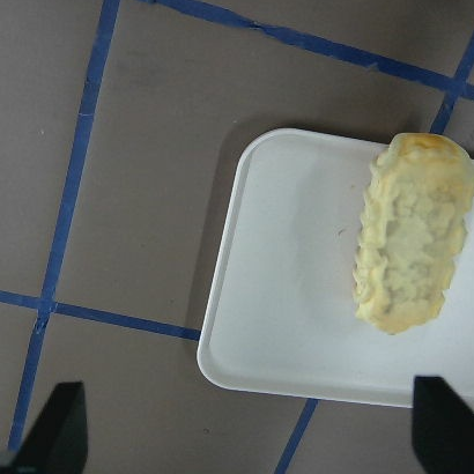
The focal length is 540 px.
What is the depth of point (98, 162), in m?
0.369
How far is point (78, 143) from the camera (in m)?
0.363
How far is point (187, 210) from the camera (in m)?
0.386
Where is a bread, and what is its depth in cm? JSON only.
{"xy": [420, 191], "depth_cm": 33.7}
